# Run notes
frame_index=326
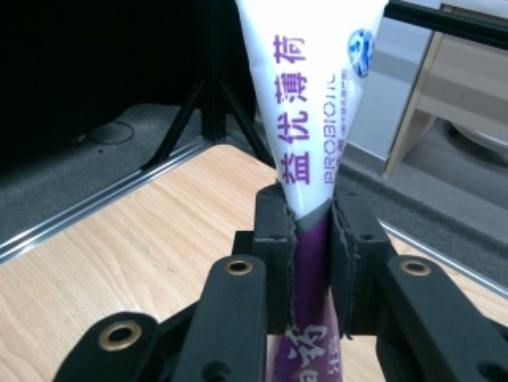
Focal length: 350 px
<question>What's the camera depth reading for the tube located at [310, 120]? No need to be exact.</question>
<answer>0.08 m</answer>
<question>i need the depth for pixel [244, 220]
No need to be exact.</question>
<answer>0.42 m</answer>
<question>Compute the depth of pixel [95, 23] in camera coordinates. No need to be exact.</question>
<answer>1.25 m</answer>
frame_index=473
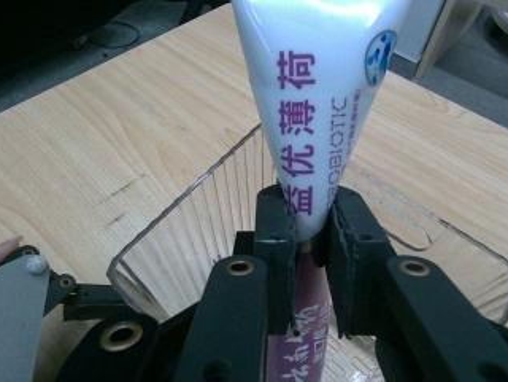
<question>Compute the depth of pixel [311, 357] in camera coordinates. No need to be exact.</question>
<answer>0.11 m</answer>
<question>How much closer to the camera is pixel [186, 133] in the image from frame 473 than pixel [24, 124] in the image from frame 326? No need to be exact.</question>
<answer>0.98 m</answer>
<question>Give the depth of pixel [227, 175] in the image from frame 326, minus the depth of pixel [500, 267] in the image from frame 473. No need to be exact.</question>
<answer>0.38 m</answer>
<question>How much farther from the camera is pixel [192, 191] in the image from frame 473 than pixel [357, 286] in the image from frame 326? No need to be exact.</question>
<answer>0.05 m</answer>
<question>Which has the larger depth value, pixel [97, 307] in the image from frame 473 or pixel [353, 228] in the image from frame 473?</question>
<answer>pixel [97, 307] in the image from frame 473</answer>
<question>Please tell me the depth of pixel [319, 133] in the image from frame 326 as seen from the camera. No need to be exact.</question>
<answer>0.09 m</answer>
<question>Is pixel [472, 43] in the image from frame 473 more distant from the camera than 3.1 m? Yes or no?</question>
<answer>no</answer>
